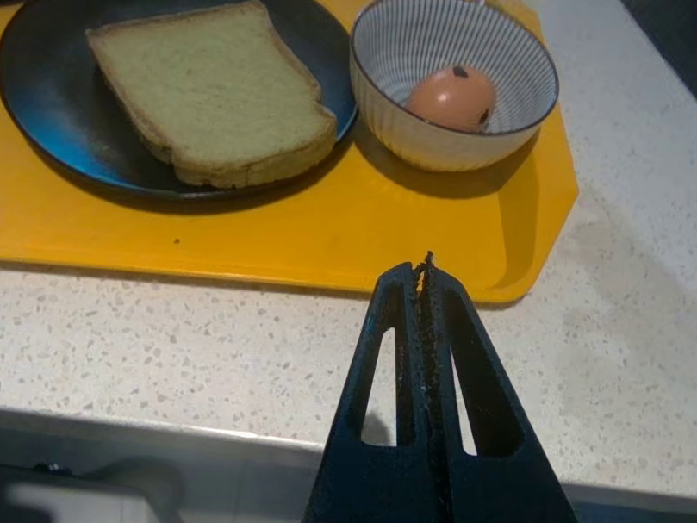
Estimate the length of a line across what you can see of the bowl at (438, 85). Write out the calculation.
Actual span ≈ 11.8 cm
Edges: (352, 85), (557, 85)
Span in pixels = 557 − 352 = 205 px
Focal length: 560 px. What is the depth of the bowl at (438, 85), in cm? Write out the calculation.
Depth = focal length × actual span ÷ span in pixels = 560 × 11.8 ÷ 205 = 32.2 cm
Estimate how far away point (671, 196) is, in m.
0.375
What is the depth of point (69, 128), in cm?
28.9
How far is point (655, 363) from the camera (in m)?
0.309
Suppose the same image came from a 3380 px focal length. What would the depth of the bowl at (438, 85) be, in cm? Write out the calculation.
Depth = focal length × actual span ÷ span in pixels = 3380 × 11.8 ÷ 205 = 194.6 cm
